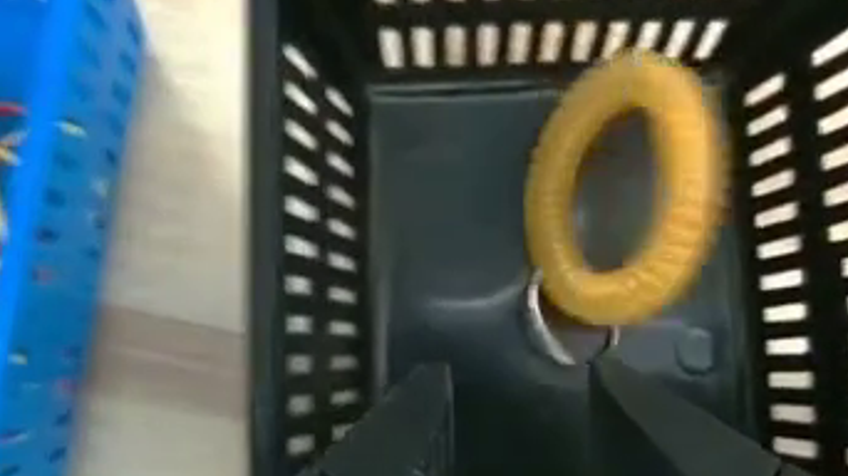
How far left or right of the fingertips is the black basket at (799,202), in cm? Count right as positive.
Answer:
6
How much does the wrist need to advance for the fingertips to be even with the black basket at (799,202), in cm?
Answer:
6
